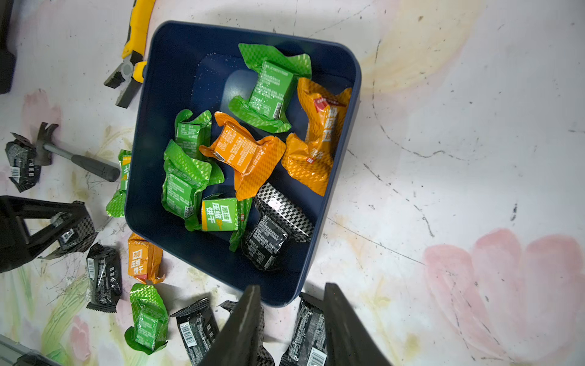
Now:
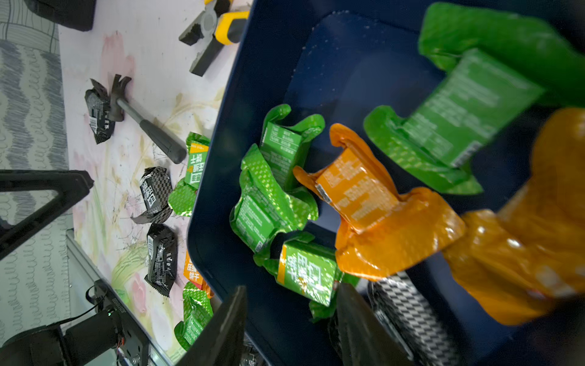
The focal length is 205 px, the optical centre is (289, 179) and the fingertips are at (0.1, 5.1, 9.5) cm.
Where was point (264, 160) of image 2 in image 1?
[179, 148]
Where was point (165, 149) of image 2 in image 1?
[99, 173]
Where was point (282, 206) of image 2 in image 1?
[195, 172]
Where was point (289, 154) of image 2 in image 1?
[194, 139]
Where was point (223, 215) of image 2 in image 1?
[156, 200]
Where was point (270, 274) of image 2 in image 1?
[198, 231]
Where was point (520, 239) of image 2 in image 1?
[303, 140]
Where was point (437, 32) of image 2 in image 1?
[248, 56]
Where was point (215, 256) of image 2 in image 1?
[151, 227]
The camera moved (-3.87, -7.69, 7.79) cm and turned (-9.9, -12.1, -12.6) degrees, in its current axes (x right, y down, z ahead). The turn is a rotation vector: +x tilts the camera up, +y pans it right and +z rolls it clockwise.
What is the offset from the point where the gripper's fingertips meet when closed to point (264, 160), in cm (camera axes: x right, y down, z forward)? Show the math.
Same point in image 1: (179, 148)
Lens distortion: small
With the camera's turn undone = (179, 148) rotated by (9.9, 12.1, 12.6) degrees = (238, 96)
Disparity in y = 96 - 160 = -64 px
Pixels from centre = 96 - 179 = -83 px
Depth = (focal length × move down - pixels from centre × move ahead) / disparity = (205 × (-7.69) - (-83) × 7.79) / (-64) = (-1576.45 - (-646.57)) / (-64) = -929.88 / (-64) = 14.5 cm
Right of the camera = (x - centre x) × depth / focal length = (264 - 289) × 14.5 / 205 = -1.8 cm
Down from the camera = (y - centre y) × depth / focal length = (160 - 179) × 14.5 / 205 = -1.3 cm
Offset = (right, down, depth) - fingertips = (-1.8, -1.3, 14.5) - (0.1, 5.1, 9.5) = (-1.9, -6.4, 5.0) cm
Would closing now pinch that exact spot? no
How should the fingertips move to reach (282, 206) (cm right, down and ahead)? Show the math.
Same point in image 1: (195, 172)
Lens distortion: small
With the camera's turn undone = (195, 172) rotated by (9.9, 12.1, 12.6) degrees = (249, 123)
Disparity in y = 123 - 206 = -83 px
Pixels from centre = 123 - 179 = -56 px
Depth = (focal length × move down - pixels from centre × move ahead) / disparity = (205 × (-7.69) - (-56) × 7.79) / (-83) = (-1576.45 - (-436.24)) / (-83) = -1140.21 / (-83) = 13.7 cm
Right of the camera = (x - centre x) × depth / focal length = (282 - 289) × 13.7 / 205 = -0.5 cm
Down from the camera = (y - centre y) × depth / focal length = (206 - 179) × 13.7 / 205 = 1.8 cm
Offset = (right, down, depth) - fingertips = (-0.5, 1.8, 13.7) - (0.1, 5.1, 9.5) = (-0.6, -3.3, 4.2) cm
Would closing now pinch that exact spot? no
